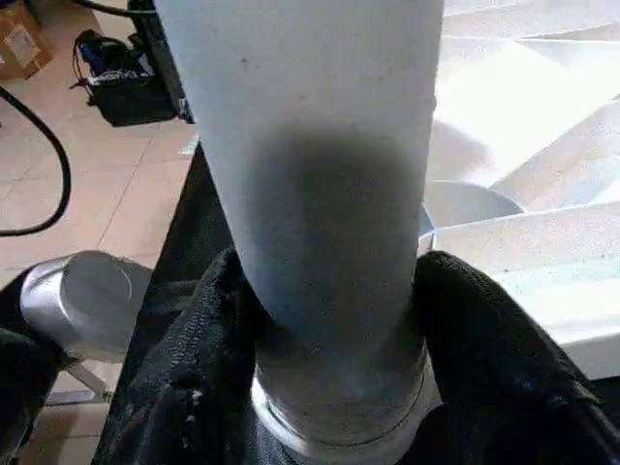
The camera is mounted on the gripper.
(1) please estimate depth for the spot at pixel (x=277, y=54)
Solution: ~0.057 m.
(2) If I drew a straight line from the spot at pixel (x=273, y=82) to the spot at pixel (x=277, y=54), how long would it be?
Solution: ~0.004 m.
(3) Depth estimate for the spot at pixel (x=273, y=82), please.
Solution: ~0.059 m.
